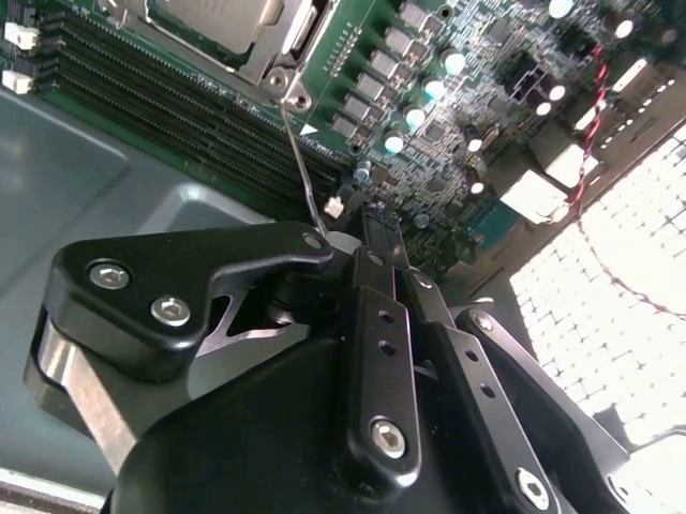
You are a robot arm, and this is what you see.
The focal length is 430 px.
### Between pixel <509, 118> and pixel <661, 223>, what's the distance (centimeters)? Digits only.
7.6

### Which is nearest the camera out of pixel <509, 118> and pixel <661, 223>?
pixel <661, 223>

### What's the depth to pixel <289, 462> (centimeters)? Digits only.
6.1

### Relative to the camera, is pixel <291, 431> farther off than pixel <536, 384>? True or false?
false

### How much distance separates the camera from pixel <247, 115> (centimeters)? Digits only.
19.2

